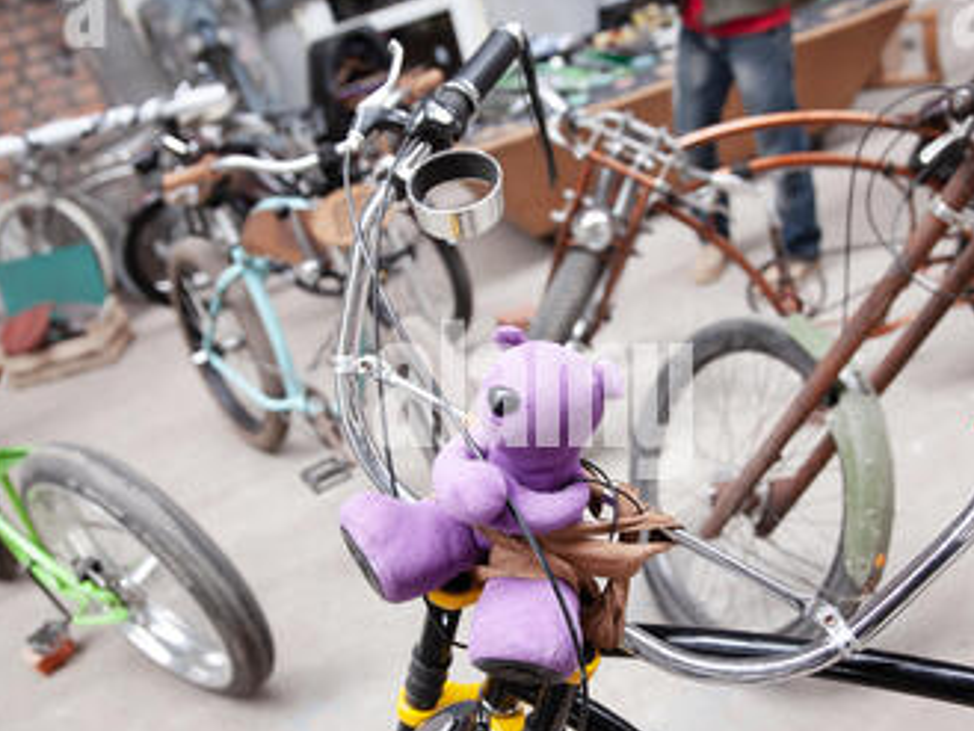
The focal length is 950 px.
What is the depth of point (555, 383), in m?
0.579
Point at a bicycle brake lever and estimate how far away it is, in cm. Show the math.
Pixel: (537, 108)
Edge pixels: (522, 45), (555, 182)
Size in the image = √((555 − 522)² + (182 − 45)²) = 141 px
Real size ≈ 12.5 cm
Distance from the camera = focal length × real size ÷ size in the image = 950 × 12.5 ÷ 141 = 84.2 cm
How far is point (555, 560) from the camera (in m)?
0.629
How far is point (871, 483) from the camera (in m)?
1.175
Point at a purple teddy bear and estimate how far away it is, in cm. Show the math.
Pixel: (481, 492)
Edge pixels: (469, 655), (555, 344)
Size in the image = √((555 − 469)² + (655 − 344)²) = 323 px
Real size ≈ 20.3 cm
Distance from the camera = focal length × real size ÷ size in the image = 950 × 20.3 ÷ 323 = 59.7 cm
